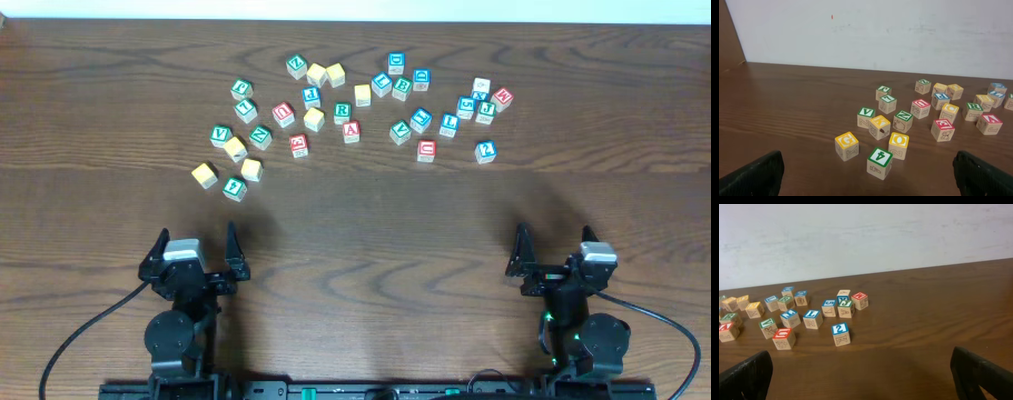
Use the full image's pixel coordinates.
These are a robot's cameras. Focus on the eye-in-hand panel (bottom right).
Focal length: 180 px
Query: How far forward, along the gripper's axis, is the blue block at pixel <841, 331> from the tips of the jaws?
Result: Looks like 20.3 cm.
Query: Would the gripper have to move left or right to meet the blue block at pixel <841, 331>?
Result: It's left for the blue block at pixel <841, 331>.
